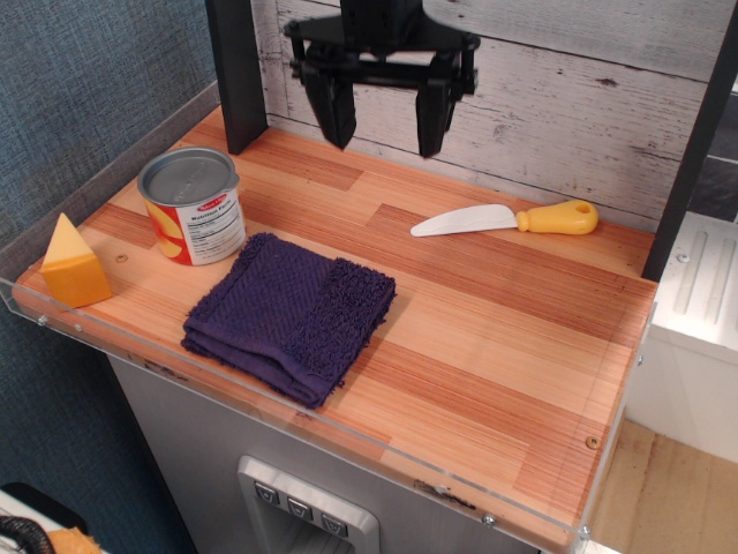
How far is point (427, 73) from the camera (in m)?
0.36
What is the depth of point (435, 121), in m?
0.37
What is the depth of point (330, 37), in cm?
35.8
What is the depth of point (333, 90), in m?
0.38
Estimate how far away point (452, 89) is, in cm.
36.1
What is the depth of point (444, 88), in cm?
35.1
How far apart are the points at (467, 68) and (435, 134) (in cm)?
3.9
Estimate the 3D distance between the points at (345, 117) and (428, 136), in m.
0.05
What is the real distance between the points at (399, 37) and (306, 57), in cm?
6.3
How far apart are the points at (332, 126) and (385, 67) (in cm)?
4.6
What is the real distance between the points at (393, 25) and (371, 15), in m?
0.01
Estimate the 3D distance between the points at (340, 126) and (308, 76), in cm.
3.8
